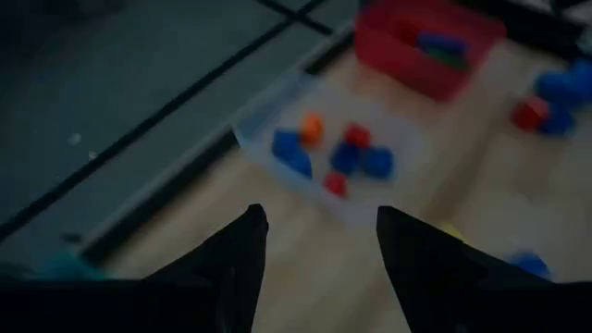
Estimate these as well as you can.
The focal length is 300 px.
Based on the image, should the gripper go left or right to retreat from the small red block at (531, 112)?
left
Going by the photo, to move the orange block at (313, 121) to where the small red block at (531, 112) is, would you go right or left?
right
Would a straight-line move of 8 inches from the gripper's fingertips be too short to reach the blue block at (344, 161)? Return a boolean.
true
